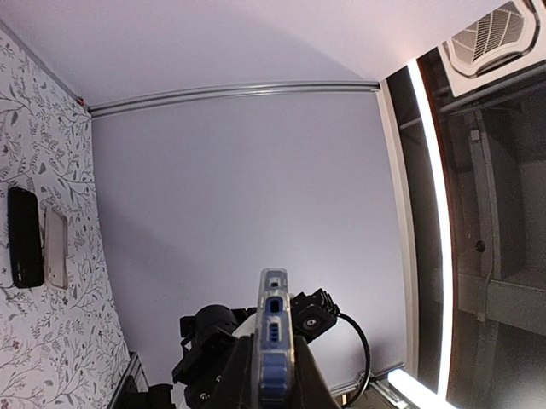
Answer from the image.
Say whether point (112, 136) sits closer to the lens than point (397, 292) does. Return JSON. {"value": true}
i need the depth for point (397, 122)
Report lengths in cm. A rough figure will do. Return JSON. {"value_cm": 259}
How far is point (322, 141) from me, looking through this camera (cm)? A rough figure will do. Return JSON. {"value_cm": 89}
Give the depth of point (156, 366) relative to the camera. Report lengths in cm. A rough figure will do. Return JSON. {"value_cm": 75}
